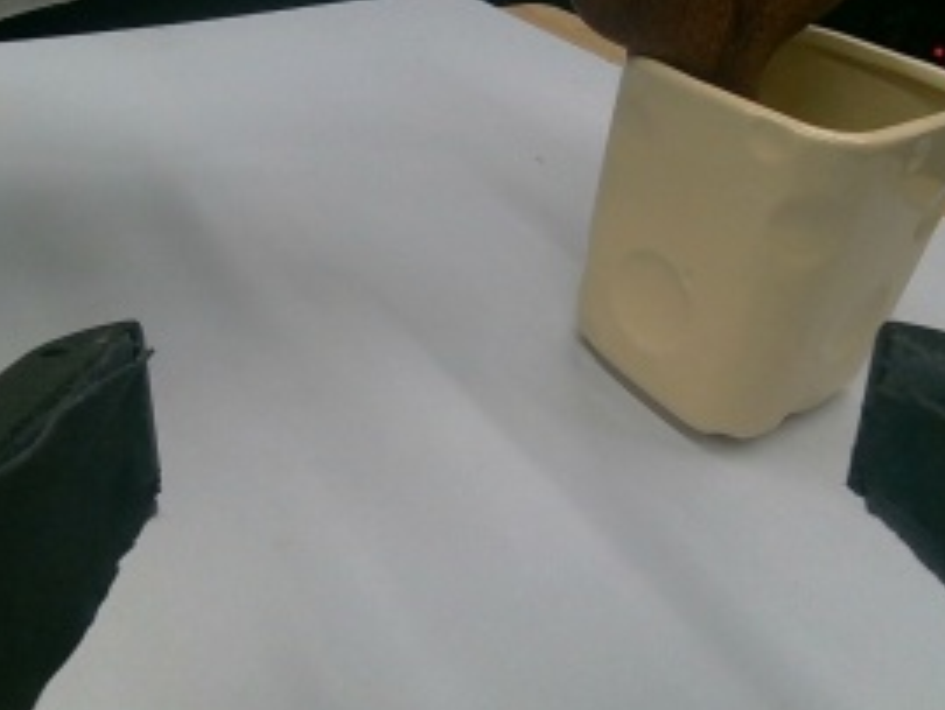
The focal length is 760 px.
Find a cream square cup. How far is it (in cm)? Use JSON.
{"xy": [771, 197], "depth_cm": 19.2}
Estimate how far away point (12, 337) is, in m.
0.271
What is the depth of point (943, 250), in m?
0.354
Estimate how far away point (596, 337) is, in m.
0.269
